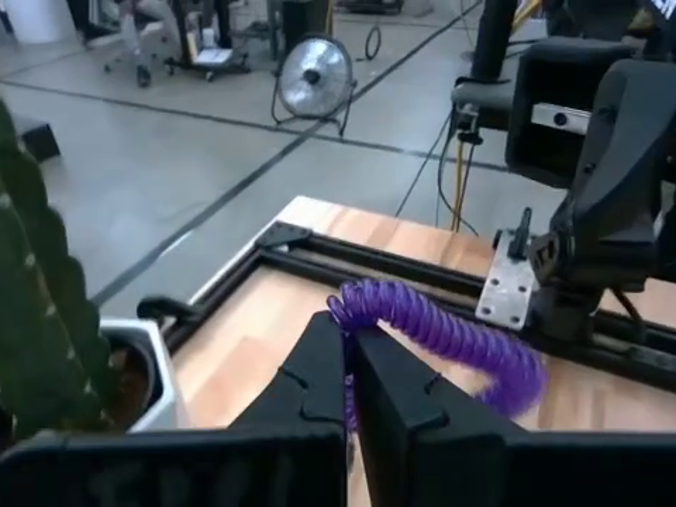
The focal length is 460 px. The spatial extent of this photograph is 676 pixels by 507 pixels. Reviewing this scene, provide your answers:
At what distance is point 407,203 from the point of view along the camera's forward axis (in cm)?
245.5

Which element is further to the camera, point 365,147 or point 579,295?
point 365,147

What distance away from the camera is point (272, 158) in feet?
9.478

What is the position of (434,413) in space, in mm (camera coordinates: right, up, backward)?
(13, -22, -64)

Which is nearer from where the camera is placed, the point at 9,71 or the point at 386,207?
the point at 386,207

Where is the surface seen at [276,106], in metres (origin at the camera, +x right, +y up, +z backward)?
(-0.492, 1.172, -3.614)

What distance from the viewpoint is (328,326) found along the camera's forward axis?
0.099 metres

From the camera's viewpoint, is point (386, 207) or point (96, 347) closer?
point (96, 347)

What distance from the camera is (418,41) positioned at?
5007 millimetres

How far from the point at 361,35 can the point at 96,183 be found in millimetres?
3402

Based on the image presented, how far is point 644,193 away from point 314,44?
3.123 m

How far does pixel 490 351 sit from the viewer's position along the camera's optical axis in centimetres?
10.2

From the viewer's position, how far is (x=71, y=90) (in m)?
4.084

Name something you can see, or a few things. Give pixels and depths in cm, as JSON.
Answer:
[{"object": "purple keychain", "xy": [440, 331], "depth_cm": 10.0}]

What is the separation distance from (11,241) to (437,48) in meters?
5.202

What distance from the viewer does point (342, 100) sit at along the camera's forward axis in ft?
10.036

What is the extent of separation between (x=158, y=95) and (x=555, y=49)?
14.076 feet

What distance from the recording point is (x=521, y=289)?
21.15 inches
